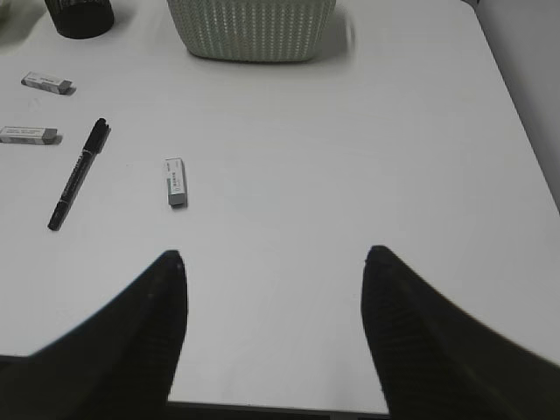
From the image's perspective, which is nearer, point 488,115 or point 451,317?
point 451,317

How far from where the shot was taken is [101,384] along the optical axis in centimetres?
6.5

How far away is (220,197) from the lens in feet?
1.356

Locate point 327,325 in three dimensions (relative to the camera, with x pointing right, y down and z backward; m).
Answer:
(0.036, 0.104, -0.340)

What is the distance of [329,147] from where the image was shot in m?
0.457

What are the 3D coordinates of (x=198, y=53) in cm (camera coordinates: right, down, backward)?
(-10.4, -17.4, -53.5)

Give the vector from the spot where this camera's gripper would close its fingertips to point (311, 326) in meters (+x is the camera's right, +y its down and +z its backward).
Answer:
(0.025, 0.079, -0.219)

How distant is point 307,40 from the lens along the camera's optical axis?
513mm

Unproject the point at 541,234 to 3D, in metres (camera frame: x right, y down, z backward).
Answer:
(0.239, 0.037, -0.399)

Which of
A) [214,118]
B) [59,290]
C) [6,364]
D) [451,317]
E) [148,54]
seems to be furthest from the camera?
[148,54]

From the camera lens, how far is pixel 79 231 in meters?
0.386

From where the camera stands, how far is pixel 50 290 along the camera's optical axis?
35.2 centimetres

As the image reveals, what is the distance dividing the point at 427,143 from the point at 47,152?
397 millimetres

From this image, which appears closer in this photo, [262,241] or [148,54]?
[262,241]

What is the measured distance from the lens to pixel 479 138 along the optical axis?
47.1 centimetres

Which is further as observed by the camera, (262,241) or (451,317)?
(262,241)

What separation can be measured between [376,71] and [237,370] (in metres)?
0.389

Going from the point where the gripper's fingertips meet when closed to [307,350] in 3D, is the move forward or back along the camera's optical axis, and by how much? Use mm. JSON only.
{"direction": "forward", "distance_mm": 207}

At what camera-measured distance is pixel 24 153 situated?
44.0cm

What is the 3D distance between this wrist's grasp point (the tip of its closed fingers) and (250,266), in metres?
0.253

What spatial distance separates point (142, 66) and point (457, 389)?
0.536 metres

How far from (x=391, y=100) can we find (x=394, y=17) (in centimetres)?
17.9

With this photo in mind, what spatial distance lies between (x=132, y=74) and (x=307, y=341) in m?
0.375

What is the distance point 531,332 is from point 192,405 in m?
0.266

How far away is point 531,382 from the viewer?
0.204ft

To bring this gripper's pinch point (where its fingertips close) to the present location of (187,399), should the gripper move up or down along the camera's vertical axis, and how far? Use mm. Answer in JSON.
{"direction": "down", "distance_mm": 120}

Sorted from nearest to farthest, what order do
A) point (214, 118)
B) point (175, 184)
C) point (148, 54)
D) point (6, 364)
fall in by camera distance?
point (6, 364) → point (175, 184) → point (214, 118) → point (148, 54)
